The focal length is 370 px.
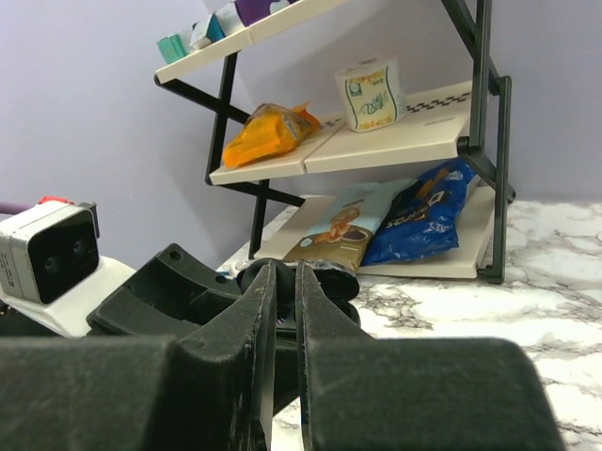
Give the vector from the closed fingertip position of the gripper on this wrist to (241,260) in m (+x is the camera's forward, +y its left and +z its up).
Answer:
(0.729, 0.142, -0.059)

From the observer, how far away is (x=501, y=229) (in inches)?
20.86

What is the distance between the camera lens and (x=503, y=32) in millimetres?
542

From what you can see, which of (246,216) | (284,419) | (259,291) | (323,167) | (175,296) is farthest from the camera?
(246,216)

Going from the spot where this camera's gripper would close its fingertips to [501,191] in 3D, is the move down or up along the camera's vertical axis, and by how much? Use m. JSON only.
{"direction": "up", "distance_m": 0.073}

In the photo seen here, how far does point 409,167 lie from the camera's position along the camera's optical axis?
789 millimetres

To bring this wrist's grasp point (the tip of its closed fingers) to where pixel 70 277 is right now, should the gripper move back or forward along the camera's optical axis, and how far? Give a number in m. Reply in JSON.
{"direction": "forward", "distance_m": 0.045}

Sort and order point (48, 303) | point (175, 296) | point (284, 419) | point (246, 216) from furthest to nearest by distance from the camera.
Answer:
point (246, 216) → point (284, 419) → point (175, 296) → point (48, 303)

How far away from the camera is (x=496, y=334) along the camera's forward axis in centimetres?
46.5

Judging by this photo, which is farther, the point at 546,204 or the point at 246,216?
the point at 246,216

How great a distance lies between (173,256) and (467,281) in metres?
0.47

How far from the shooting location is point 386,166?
82.3 cm

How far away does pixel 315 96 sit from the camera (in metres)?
0.81

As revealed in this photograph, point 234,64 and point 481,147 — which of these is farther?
point 234,64

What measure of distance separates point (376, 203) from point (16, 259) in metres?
0.61

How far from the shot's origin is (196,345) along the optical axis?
0.07m

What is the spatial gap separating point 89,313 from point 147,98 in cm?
70.9

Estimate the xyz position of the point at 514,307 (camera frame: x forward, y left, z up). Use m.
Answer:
(0.488, -0.281, -0.107)

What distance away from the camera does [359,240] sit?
2.107ft

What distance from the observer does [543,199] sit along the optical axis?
2.123 ft

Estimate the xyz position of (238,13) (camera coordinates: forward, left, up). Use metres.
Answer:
(0.514, 0.091, 0.300)

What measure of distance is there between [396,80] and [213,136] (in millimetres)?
377

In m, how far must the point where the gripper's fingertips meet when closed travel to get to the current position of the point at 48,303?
0.13

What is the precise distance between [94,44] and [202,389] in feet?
2.75

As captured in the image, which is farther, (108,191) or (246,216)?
(246,216)

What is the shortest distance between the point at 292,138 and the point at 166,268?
0.47 metres

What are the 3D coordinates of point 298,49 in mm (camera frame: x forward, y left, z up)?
(767, 10, 372)
